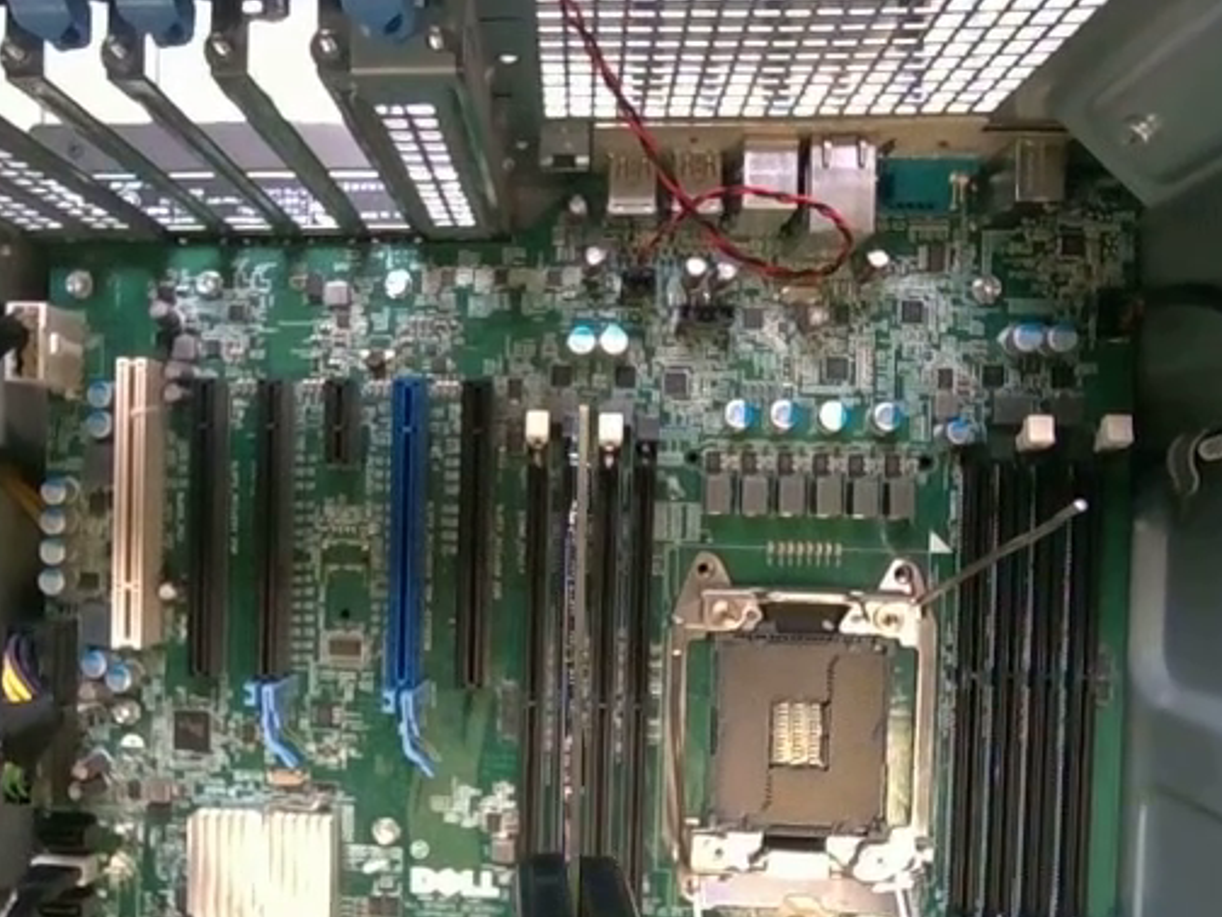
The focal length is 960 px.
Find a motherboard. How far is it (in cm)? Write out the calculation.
Position in the image: (461, 561)
Opposite edges: (41, 589), (1125, 612)
Size in the image = sqrt((1125 - 41)^2 + (612 - 589)^2) = 1084 px
Real size: about 31.8 cm
Distance = focal length * real size / size in the image = 960 * 31.8 / 1084 = 28.2 cm
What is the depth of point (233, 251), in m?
0.293
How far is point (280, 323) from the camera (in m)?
0.292
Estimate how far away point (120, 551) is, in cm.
28.0
